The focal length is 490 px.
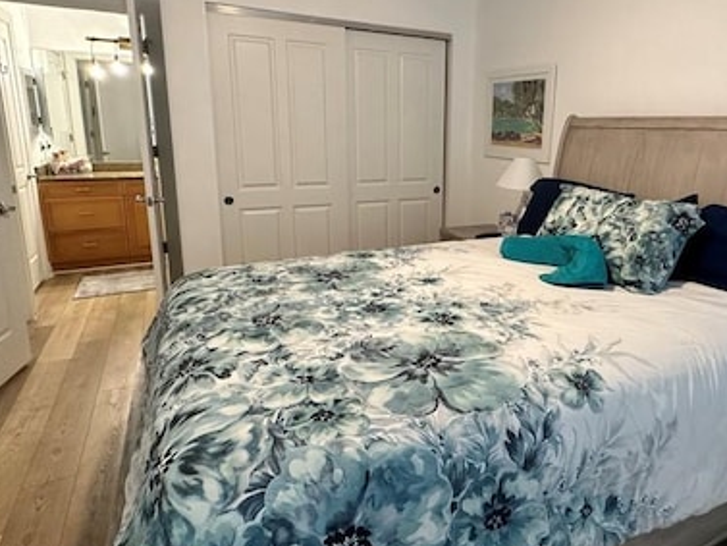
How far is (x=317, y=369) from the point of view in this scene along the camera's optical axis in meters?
1.23

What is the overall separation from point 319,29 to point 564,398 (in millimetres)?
3028

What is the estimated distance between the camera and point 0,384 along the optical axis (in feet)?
10.0

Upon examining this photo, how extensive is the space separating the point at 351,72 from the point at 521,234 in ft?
6.07

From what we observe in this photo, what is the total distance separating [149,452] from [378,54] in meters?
3.14

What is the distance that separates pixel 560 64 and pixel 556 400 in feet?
8.05

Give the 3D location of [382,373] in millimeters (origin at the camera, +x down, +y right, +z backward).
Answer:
(234, 59, -1195)

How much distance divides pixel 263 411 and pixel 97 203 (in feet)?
15.3

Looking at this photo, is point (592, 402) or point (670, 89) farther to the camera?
point (670, 89)

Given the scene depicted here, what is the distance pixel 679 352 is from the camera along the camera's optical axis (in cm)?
122

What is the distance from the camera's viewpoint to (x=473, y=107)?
3757mm

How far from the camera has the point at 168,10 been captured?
298cm

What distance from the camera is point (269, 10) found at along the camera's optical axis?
124 inches

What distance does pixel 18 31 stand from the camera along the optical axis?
463 centimetres

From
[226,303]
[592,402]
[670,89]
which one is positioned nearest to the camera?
[592,402]

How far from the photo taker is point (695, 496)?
1252mm

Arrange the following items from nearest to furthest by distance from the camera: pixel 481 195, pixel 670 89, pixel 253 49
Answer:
pixel 670 89 < pixel 253 49 < pixel 481 195

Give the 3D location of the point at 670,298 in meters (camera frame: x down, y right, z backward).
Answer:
(0.09, 1.09, -1.58)

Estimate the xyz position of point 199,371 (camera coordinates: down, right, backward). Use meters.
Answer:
(0.22, -0.37, -1.26)

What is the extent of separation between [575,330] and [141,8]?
345cm

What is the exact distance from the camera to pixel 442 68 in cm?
368

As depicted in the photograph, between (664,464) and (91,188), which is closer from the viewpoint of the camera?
(664,464)

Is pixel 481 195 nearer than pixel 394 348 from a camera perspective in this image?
No
